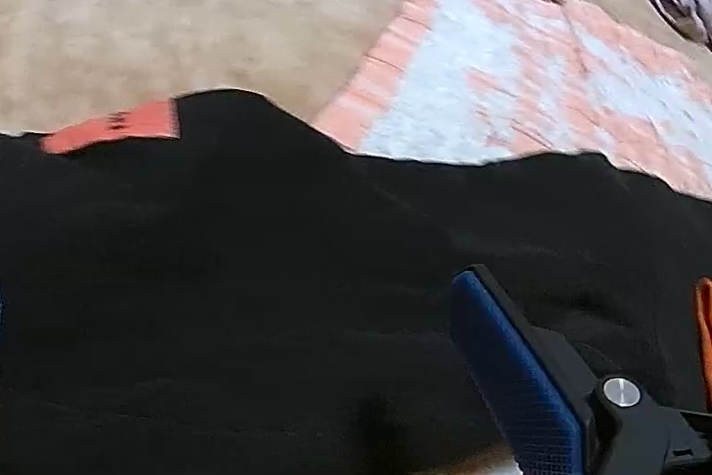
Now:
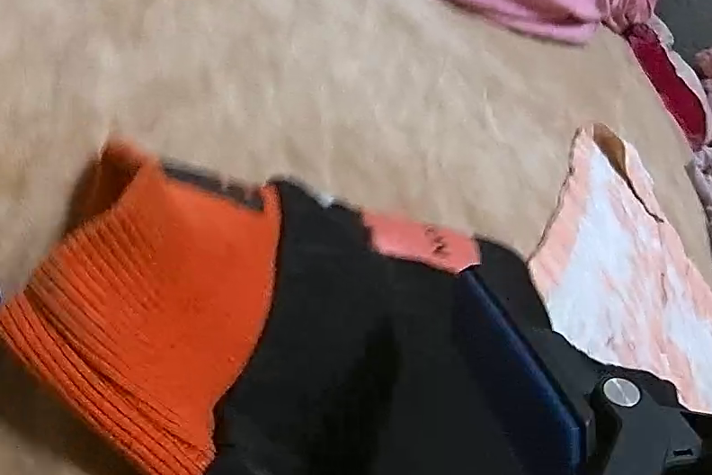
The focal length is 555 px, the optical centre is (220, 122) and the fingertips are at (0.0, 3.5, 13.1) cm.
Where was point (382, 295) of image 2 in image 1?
[48, 184]
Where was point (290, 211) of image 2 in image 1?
out of view
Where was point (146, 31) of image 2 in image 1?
out of view
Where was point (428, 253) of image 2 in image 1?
[104, 133]
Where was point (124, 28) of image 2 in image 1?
out of view
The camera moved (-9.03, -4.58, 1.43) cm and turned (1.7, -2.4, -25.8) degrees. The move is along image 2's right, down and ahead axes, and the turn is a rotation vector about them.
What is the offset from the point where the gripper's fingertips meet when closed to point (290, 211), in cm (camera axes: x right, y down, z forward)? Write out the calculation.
Same point in image 1: out of view, so can't triangulate
Depth ≈ 14.6 cm
Right of the camera = (x − centre x) × depth / focal length = (290 − 220) × 14.6 / 555 = 1.8 cm
Down from the camera = (y − centre y) × depth / focal length = (211 − 122) × 14.6 / 555 = 2.3 cm
Offset = (right, down, depth) − fingertips = (1.8, 2.3, 14.6) − (0.0, 3.5, 13.1) = (1.8, -1.2, 1.5) cm
Between the fingers? no
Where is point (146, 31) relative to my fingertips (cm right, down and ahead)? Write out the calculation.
Same point in image 1: out of view, so can't triangulate
Depth ≈ 18.9 cm
Right of the camera = (x − centre x) × depth / focal length = (146 − 220) × 18.9 / 555 = -2.5 cm
Down from the camera = (y − centre y) × depth / focal length = (31 − 122) × 18.9 / 555 = -3.1 cm
Offset = (right, down, depth) − fingertips = (-2.5, -3.1, 18.9) − (0.0, 3.5, 13.1) = (-2.5, -6.6, 5.8) cm
Between the fingers? no
